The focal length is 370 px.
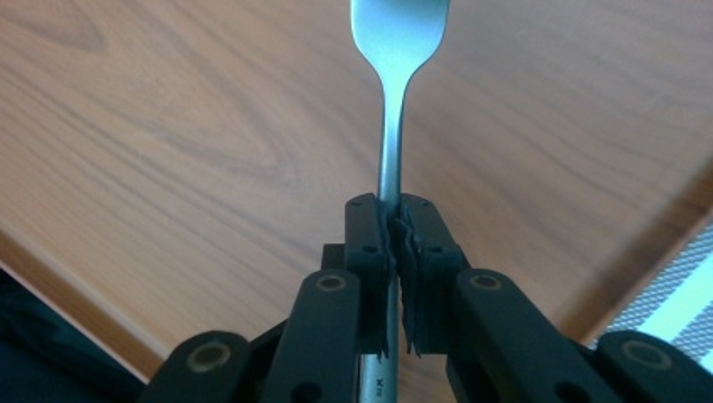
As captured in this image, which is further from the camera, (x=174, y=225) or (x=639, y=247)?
(x=174, y=225)

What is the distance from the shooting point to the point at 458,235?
142mm

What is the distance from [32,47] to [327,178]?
0.152 metres

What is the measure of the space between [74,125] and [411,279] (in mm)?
179

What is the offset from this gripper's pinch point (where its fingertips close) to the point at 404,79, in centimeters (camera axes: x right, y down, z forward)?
(0.2, -3.4, -3.0)

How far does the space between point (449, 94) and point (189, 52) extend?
10.9 centimetres

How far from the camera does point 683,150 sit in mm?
120

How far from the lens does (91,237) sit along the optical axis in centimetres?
17.8

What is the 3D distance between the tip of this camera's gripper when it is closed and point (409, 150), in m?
0.041

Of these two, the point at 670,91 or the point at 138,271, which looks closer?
the point at 670,91

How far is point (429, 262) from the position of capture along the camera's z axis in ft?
0.241

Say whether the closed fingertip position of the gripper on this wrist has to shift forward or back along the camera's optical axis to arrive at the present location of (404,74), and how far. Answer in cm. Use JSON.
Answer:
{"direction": "back", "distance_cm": 3.0}

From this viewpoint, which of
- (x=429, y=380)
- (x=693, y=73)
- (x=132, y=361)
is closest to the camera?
(x=693, y=73)

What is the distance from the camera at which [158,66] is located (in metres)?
0.157

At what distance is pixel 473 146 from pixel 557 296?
0.212ft

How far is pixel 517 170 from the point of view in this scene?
0.134m

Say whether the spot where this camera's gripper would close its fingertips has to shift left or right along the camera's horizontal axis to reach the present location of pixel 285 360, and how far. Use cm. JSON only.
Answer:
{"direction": "left", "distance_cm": 1.9}

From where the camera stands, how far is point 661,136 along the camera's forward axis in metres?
0.121

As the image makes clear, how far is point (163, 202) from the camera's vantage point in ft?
0.548

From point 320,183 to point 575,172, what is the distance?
9.5cm

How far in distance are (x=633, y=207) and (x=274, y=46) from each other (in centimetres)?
14.5

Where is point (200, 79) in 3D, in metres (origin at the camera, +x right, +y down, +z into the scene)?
(-0.066, -0.052, 0.154)

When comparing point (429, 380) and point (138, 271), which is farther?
point (138, 271)

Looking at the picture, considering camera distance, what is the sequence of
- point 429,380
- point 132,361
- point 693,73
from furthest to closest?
1. point 132,361
2. point 429,380
3. point 693,73

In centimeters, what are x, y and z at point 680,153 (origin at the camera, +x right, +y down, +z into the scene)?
(10.8, -1.6, 12.0)

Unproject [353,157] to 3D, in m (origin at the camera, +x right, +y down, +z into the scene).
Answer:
(-0.001, -0.018, 0.146)

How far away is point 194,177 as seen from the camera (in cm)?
16.2
